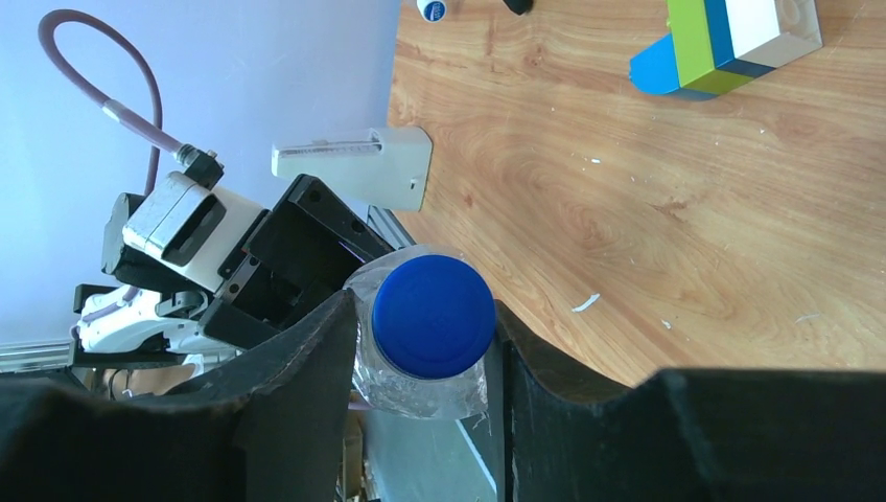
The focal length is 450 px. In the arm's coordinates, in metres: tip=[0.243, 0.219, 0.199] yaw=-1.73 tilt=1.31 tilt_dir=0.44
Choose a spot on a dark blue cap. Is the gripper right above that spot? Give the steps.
Dark blue cap: pixel (435, 305)
Where the gripper would land: (757, 288)
Offset right in the picture ≈ 0.035 m (measured in the arm's xy plane; from this camera angle, the point appears left of the landing spot)
Offset up in the picture ≈ 0.002 m
Picture right, in the arm's axes = (cos(yaw), sin(yaw)) = (cos(-1.73), sin(-1.73)) = (-0.159, -0.987)
Picture up, in the arm's axes = (-sin(yaw), cos(yaw)) = (0.987, -0.159)
Move = offset right × picture right + offset up × picture up = 0.035 × (-0.159, -0.987) + 0.002 × (0.987, -0.159) = (-0.004, -0.035) m
Goal = tip + move = (0.243, 0.219) + (-0.004, -0.035) = (0.239, 0.184) m
Distance to move = √((-0.004)² + (-0.035)²) = 0.035 m
Lined up (within 0.02 m)? 0.035 ≥ 0.02, so no
